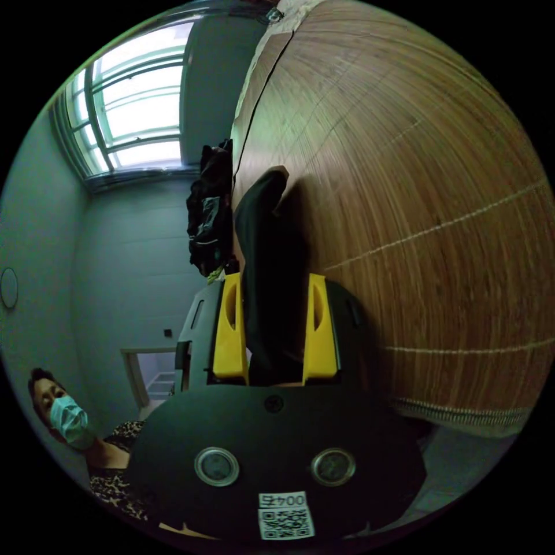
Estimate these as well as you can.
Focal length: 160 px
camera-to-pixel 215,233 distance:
90.8cm
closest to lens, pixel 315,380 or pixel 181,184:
pixel 315,380
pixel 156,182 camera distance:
175.7cm
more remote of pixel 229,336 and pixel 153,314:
pixel 153,314
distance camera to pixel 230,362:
6.2cm
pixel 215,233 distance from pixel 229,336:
95.5cm
